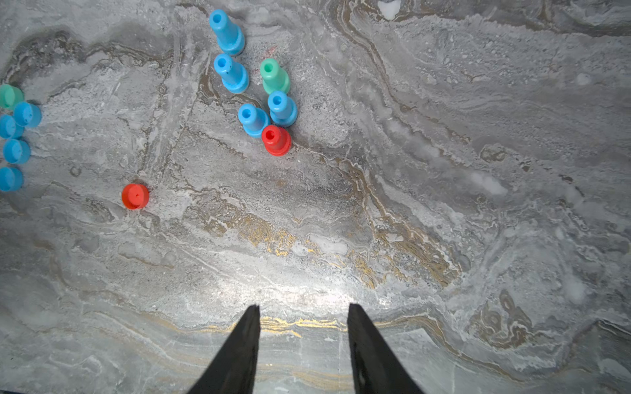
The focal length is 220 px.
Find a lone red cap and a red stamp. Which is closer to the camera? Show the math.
Lone red cap: pixel (135, 196), depth ≈ 24.0 cm
Red stamp: pixel (277, 140), depth ≈ 19.0 cm
Depths: 19.0 < 24.0
Answer: red stamp
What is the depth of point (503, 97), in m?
0.20
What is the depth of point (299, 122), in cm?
22.3
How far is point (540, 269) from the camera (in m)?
0.20
